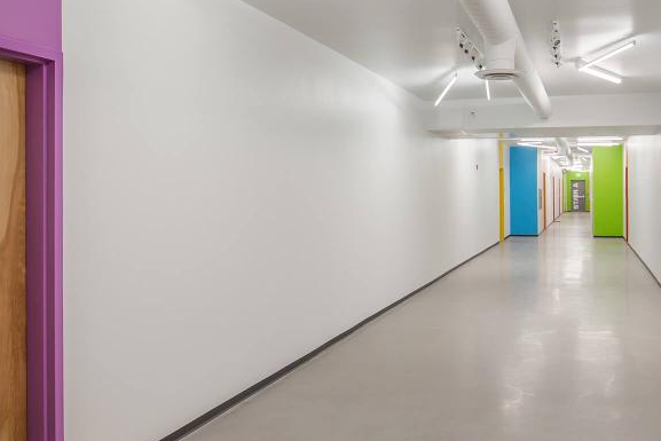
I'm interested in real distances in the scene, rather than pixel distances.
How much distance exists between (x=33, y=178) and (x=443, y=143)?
8.15 metres

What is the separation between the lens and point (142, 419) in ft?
12.7

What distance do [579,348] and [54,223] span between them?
4670mm

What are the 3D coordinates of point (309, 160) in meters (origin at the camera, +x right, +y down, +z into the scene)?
(-0.16, -0.56, 5.73)

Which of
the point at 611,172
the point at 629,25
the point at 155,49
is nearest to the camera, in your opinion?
the point at 155,49

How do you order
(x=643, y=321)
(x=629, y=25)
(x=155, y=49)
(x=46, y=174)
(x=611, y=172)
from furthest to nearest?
(x=611, y=172) > (x=643, y=321) > (x=629, y=25) > (x=155, y=49) > (x=46, y=174)

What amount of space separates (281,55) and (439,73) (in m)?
2.95

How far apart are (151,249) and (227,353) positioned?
44.8 inches

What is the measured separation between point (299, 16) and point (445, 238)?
20.5 ft

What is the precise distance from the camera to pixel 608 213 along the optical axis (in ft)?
55.9

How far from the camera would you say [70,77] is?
3.30 m

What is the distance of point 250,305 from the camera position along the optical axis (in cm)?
487

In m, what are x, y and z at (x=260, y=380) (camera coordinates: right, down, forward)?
(-0.51, 1.23, 5.08)

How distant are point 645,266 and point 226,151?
30.5 feet

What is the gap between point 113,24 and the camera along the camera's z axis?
3.53 m

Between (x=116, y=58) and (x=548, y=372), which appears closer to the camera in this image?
(x=116, y=58)

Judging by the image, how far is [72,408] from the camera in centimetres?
340

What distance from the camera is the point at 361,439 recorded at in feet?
13.2

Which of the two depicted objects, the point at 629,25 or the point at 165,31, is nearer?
the point at 165,31

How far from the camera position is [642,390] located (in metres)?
4.61

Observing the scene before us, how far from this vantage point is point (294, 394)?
4.94 m

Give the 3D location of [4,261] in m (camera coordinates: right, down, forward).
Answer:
(-1.50, 0.18, 3.20)

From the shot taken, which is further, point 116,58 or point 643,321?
point 643,321
